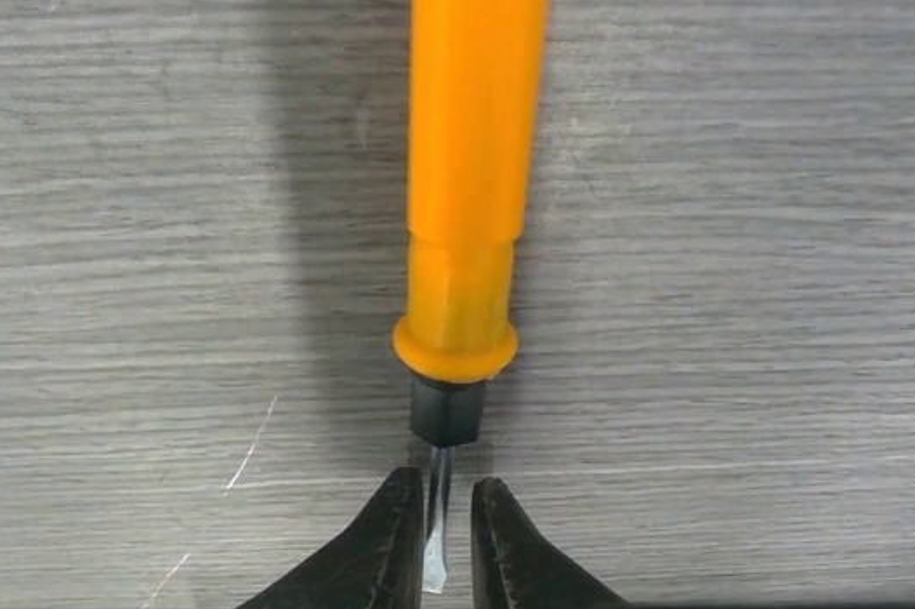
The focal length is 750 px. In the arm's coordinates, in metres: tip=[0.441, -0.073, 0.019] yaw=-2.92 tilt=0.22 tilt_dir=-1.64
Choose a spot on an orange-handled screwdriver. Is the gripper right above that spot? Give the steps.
Orange-handled screwdriver: pixel (471, 181)
Where the gripper would land: (444, 489)
Error right in the image: about 0.004 m
Error up in the image: about 0.069 m
Image right, in the arm's axes = (cos(yaw), sin(yaw)) = (cos(-2.92), sin(-2.92)) = (-0.976, -0.220)
Image up, in the arm's axes = (-sin(yaw), cos(yaw)) = (0.220, -0.976)
Move = error right * image right + error up * image up = 0.004 * (-0.976, -0.220) + 0.069 * (0.220, -0.976) = (0.011, -0.068) m
Target = tip + move = (0.441, -0.073) + (0.011, -0.068) = (0.452, -0.141) m
Length of the move = sqrt(0.011^2 + (-0.068)^2) = 0.069 m
Lined up (within 0.02 m)? 0.069 >= 0.02, so no
